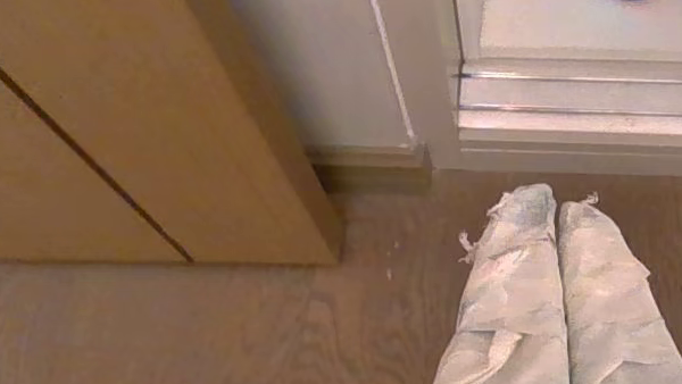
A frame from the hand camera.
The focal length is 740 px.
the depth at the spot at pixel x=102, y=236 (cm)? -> The distance from the camera to the spot at pixel x=102, y=236 is 79.5cm.
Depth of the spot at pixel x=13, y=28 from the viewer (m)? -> Along the camera's viewing axis, the spot at pixel x=13, y=28 is 0.508m out.
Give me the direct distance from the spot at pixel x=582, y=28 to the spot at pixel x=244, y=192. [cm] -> The direct distance between the spot at pixel x=582, y=28 and the spot at pixel x=244, y=192 works out to 42.3cm.
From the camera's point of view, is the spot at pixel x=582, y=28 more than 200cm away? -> no
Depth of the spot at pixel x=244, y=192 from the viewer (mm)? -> The spot at pixel x=244, y=192 has a depth from the camera of 673mm.
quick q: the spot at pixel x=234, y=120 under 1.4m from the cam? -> yes
